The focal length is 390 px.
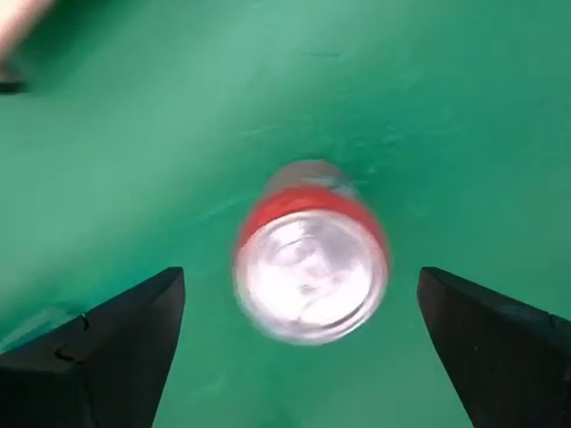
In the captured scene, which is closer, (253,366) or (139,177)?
(139,177)

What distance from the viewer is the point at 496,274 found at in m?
0.265

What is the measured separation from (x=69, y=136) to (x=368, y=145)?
188 mm

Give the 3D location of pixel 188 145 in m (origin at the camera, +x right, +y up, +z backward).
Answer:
(-0.061, 0.043, -0.239)

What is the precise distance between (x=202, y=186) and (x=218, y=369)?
0.138 meters

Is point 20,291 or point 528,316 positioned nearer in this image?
point 528,316

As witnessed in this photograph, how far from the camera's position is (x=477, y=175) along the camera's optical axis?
248mm

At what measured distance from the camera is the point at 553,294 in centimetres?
26.9

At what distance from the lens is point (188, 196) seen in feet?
0.813

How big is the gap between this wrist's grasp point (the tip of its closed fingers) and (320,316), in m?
0.024

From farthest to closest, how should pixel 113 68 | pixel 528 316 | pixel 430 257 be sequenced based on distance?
pixel 430 257
pixel 113 68
pixel 528 316

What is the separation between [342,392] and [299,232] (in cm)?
21.2

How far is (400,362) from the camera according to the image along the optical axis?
0.281 metres

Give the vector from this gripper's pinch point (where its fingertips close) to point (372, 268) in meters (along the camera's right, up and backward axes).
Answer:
(0.023, 0.003, -0.015)

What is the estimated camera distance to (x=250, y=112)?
0.235 meters

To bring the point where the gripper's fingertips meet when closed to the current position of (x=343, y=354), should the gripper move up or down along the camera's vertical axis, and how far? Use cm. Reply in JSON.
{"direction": "down", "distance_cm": 8.2}

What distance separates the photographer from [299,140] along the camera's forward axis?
0.240m

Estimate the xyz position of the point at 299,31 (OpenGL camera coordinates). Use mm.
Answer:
(8, 106, -224)

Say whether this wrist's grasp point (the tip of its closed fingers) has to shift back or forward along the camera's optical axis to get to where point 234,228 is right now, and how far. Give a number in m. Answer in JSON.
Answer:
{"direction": "forward", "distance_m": 0.145}

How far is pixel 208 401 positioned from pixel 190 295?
0.090 m

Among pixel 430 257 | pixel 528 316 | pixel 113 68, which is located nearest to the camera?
pixel 528 316

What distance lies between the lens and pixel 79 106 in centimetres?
23.2

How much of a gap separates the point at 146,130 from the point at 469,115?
0.198m

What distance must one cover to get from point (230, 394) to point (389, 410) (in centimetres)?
12.2

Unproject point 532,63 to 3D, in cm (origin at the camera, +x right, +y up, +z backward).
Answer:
(14.4, 8.8, -23.1)

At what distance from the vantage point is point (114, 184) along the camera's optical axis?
24.5 cm

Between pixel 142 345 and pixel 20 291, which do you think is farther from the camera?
pixel 20 291
